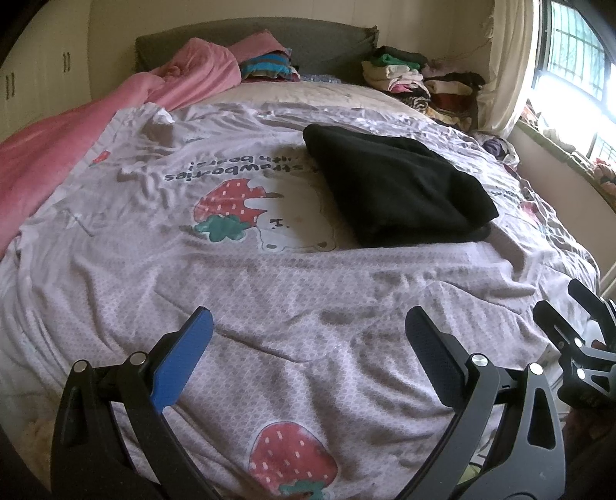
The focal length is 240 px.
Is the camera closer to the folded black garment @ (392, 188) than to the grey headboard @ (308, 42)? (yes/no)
Yes

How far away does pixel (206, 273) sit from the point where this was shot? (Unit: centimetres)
18

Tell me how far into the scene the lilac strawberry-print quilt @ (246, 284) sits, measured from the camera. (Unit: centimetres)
18

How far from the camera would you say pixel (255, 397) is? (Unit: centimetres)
12

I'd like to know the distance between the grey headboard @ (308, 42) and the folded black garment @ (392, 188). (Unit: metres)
2.03

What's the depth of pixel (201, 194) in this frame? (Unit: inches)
11

